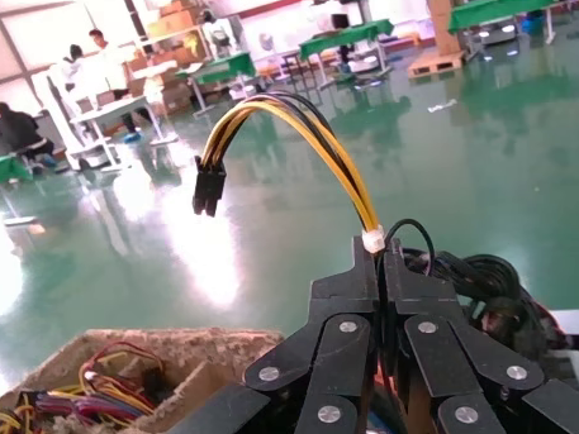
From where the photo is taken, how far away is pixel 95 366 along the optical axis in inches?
21.80

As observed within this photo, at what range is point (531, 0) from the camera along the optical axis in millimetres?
6563

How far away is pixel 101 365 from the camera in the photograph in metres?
0.554

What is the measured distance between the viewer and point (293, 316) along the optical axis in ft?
8.388

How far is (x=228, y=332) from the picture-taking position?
1.625ft

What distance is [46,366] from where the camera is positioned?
56.4 centimetres

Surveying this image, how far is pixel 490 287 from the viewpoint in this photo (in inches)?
12.75

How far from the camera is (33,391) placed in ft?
1.644

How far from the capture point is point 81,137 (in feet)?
24.200
